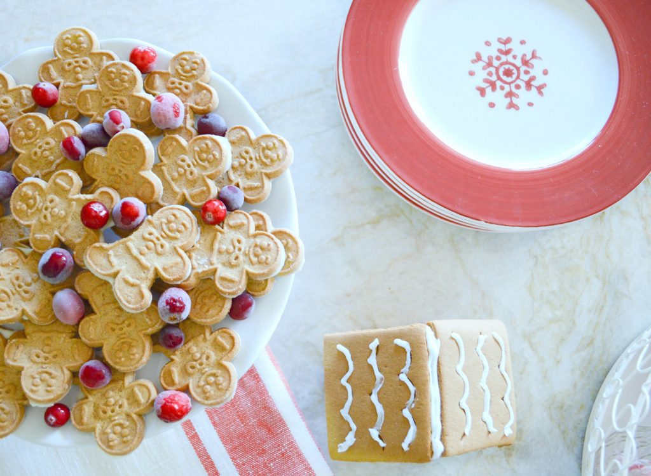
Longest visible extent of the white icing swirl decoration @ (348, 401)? 58 mm
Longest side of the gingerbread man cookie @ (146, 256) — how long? 55 mm
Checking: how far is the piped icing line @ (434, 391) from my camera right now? 507 mm
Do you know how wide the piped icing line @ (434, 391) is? 5 mm
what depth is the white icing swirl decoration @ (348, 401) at 525 mm
